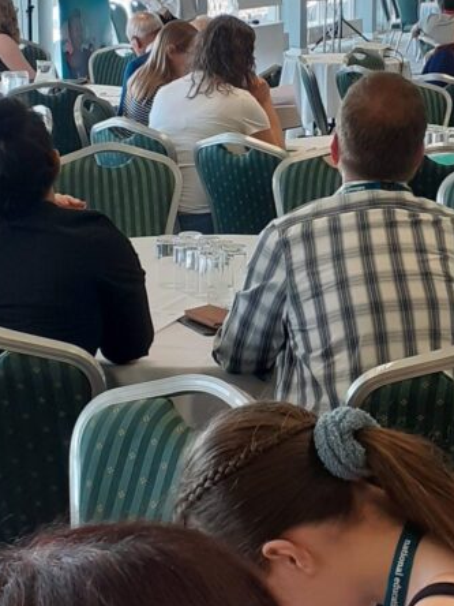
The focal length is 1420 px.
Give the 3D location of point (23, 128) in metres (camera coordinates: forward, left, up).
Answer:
(3.04, 0.43, 0.37)

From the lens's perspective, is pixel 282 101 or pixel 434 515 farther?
pixel 282 101

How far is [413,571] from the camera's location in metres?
1.46

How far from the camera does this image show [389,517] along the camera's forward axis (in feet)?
4.98

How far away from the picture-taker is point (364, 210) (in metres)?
2.76

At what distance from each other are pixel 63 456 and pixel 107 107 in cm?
464

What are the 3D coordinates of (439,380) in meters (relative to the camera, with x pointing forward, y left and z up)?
(2.48, -0.37, -0.14)

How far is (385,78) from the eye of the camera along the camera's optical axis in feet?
9.76

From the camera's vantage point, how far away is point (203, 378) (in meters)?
2.37

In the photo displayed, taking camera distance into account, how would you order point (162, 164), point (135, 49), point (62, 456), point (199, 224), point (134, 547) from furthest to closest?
point (135, 49), point (199, 224), point (162, 164), point (62, 456), point (134, 547)

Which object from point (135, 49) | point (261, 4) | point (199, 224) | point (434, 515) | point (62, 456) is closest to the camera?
point (434, 515)

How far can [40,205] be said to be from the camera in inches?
122

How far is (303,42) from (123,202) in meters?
18.2

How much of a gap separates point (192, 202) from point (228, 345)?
9.41 feet

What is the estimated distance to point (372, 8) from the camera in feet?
85.2

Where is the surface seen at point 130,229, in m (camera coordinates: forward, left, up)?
(4.82, 0.32, 0.25)

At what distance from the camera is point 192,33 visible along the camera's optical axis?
631cm

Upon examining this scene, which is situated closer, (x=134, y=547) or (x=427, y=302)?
(x=134, y=547)

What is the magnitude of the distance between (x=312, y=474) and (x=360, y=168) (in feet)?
4.86

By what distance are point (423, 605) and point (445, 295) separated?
1420 mm

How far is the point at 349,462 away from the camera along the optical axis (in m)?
1.49

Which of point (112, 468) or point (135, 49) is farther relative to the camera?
point (135, 49)

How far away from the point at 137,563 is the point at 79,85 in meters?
6.97
